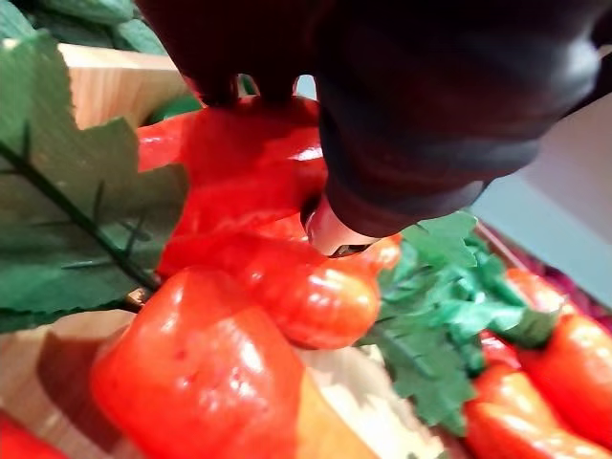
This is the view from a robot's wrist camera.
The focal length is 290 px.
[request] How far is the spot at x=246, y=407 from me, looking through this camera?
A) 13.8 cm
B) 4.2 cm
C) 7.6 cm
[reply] C
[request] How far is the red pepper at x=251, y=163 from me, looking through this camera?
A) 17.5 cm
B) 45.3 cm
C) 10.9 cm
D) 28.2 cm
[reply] C
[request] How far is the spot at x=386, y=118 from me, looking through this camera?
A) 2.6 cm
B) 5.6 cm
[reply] B
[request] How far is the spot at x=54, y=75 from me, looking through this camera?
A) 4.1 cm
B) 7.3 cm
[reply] B
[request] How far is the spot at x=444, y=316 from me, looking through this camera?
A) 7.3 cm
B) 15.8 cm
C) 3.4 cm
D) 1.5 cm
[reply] B
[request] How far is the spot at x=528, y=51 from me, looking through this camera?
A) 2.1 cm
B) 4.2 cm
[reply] B
